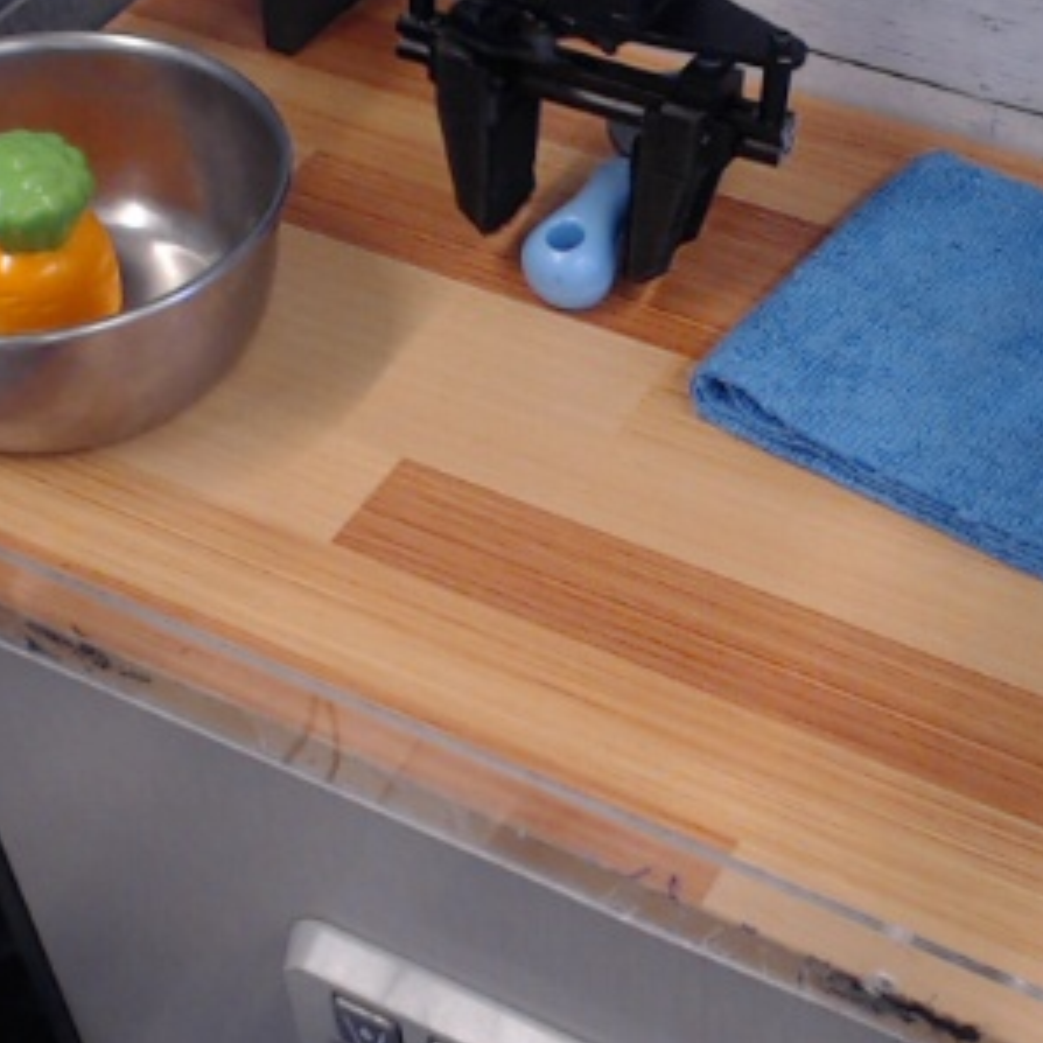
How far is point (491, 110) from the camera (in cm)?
51.2
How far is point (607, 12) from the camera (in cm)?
48.4
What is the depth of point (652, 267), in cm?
52.0
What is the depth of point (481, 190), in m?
0.526
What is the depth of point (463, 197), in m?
0.530
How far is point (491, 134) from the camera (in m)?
0.517
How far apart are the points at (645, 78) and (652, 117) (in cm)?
1.6
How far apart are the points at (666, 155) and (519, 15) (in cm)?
5.7
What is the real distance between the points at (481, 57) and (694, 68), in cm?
5.2
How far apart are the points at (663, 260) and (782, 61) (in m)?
0.061
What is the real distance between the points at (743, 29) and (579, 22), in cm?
3.8
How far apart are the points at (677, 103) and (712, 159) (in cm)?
1.7
